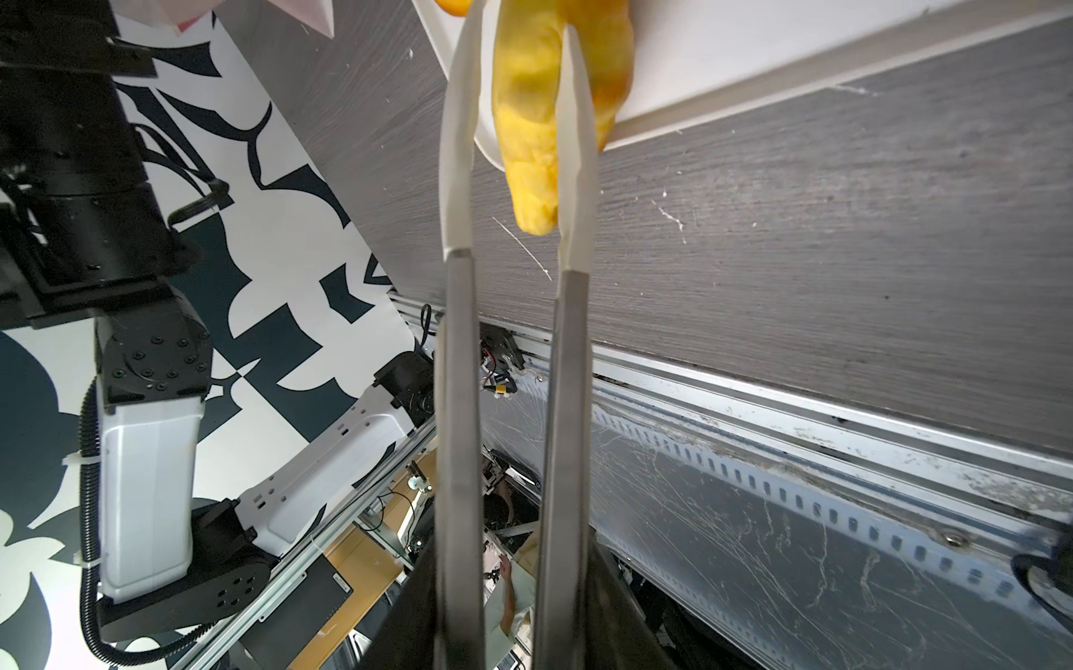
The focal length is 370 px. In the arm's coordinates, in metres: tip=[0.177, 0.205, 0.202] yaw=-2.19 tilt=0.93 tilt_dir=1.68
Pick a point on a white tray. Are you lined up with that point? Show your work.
White tray: at (728, 57)
Going straight down, the gripper lands at: (813, 183)
Error right in the picture ≈ -0.054 m
Error up in the picture ≈ 0.030 m
Picture right, in the arm's axes = (cos(yaw), sin(yaw)) = (cos(-2.19), sin(-2.19)) = (-0.580, -0.814)
Picture up, in the arm's axes = (-sin(yaw), cos(yaw)) = (0.814, -0.580)
Move = error right × picture right + error up × picture up = -0.054 × (-0.580, -0.814) + 0.030 × (0.814, -0.580) = (0.056, 0.027) m
Goal = tip + move = (0.177, 0.205) + (0.056, 0.027) = (0.233, 0.232) m
Length of the move = √(0.056² + 0.027²) = 0.062 m
Lined up (within 0.02 m)? 0.062 ≥ 0.02, so no
